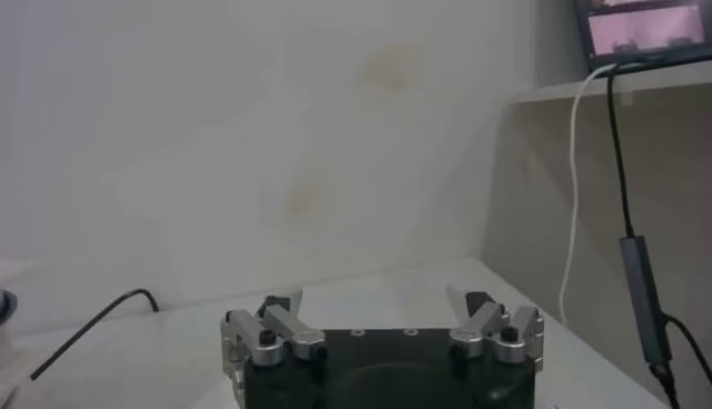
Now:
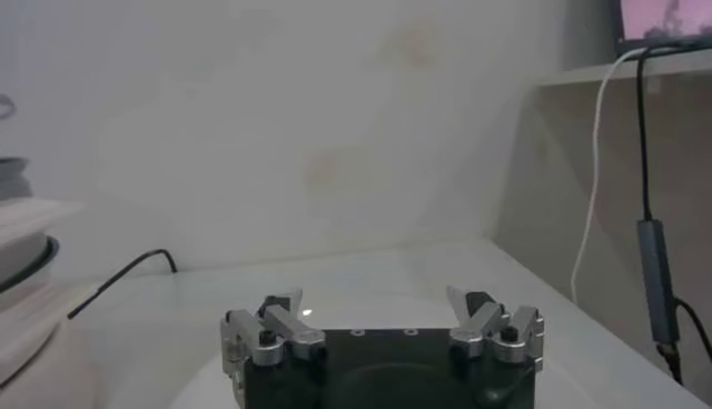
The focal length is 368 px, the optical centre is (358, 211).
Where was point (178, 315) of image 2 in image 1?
[157, 358]
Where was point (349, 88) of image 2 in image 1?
[326, 115]
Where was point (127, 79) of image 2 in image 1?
[100, 117]
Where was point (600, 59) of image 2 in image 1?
[572, 75]
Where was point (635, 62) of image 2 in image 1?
[605, 79]
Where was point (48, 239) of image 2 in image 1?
[5, 296]
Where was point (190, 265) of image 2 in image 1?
[172, 302]
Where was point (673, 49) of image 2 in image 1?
[641, 65]
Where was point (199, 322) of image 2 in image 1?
[179, 366]
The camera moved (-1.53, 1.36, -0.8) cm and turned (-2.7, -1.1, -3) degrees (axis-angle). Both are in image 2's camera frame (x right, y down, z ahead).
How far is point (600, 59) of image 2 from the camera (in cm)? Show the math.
Same point in image 1: (572, 75)
Lens distortion: small
Corrected for the turn = (572, 75) rotated by (2.7, 1.1, 3) degrees = (593, 65)
Shift in x = 593 - 600 = -7 px, too small to triangulate
Estimated depth ≈ 61.1 cm
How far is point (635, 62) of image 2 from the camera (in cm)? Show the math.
Same point in image 1: (605, 79)
Lens distortion: small
Corrected for the turn = (605, 79) rotated by (2.7, 1.1, 3) degrees = (627, 71)
Shift in y = 71 - 62 = 9 px, too small to triangulate
Estimated depth ≈ 39.9 cm
